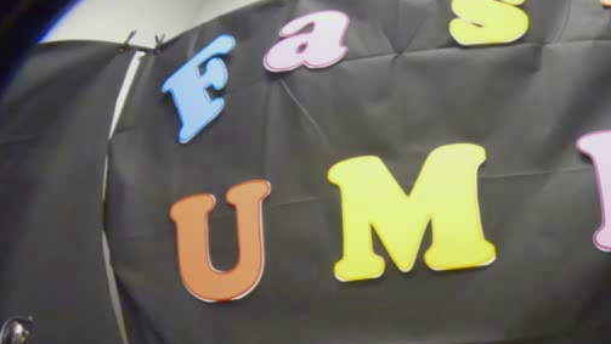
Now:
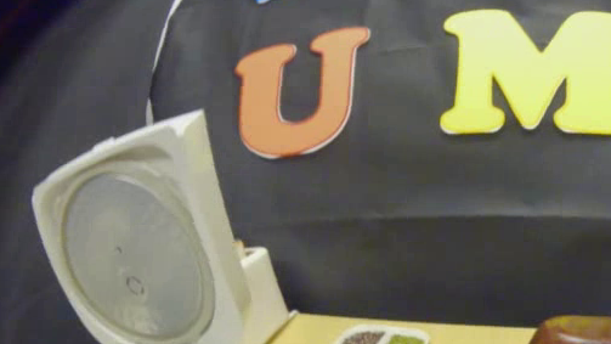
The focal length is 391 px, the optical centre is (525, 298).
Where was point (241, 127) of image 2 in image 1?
[181, 272]
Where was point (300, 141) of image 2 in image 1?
[229, 289]
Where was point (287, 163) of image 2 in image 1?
[222, 307]
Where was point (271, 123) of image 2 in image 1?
[204, 270]
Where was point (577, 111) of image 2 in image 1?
[443, 249]
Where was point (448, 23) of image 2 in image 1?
[331, 173]
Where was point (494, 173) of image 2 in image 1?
[384, 312]
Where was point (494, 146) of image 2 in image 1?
[381, 288]
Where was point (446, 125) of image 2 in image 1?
[339, 274]
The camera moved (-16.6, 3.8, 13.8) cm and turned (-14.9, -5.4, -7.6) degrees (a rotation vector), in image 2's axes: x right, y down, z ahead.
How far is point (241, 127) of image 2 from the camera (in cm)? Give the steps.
In image 1: (181, 272)
Lens distortion: too large to triangulate
Estimated depth ≈ 56.6 cm
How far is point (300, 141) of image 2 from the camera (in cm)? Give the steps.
In image 1: (229, 289)
Lens distortion: too large to triangulate
Estimated depth ≈ 61.6 cm
